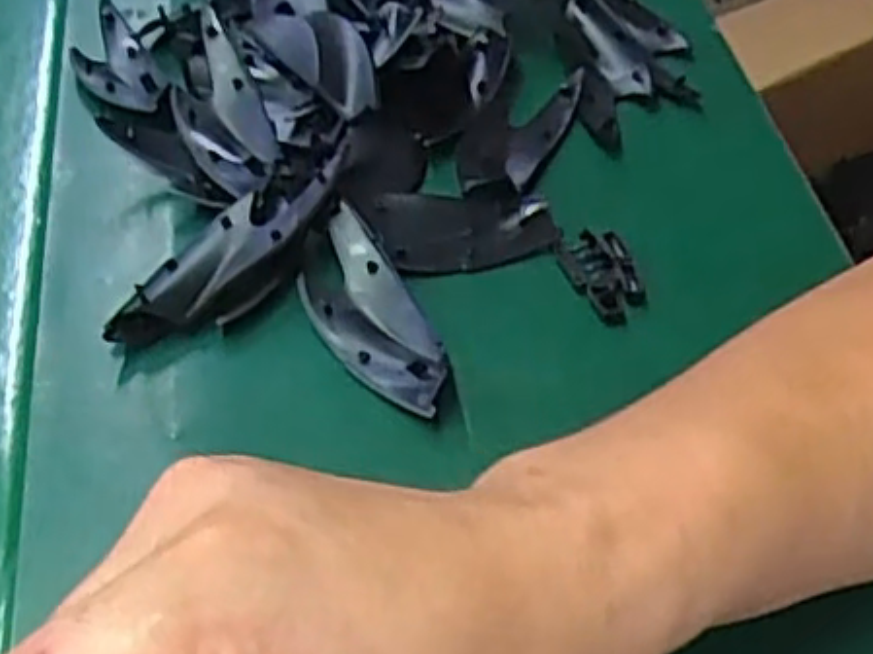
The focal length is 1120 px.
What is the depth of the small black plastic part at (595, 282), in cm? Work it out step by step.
Edges: (565, 239), (620, 325)
Physical span ≈ 3.7 cm
Span in the image = √((620 - 565)² + (325 - 239)²) = 102 px
Depth = focal length × physical span / span in the image = 1120 × 3.7 / 102 = 40.6 cm
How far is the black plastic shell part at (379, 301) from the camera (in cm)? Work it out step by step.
Edges: (314, 234), (435, 420)
Physical span ≈ 7.6 cm
Span in the image = √((435 - 314)² + (420 - 234)²) = 222 px
Depth = focal length × physical span / span in the image = 1120 × 7.6 / 222 = 38.3 cm
